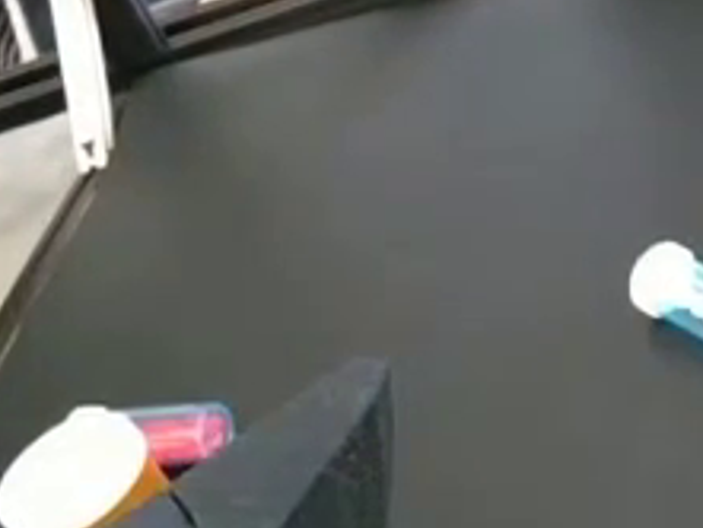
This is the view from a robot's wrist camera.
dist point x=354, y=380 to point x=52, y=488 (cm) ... 25.9
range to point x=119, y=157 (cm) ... 69.9
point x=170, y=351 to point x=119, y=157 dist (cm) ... 24.2
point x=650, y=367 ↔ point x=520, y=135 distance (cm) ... 18.9
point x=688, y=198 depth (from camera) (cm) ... 41.4
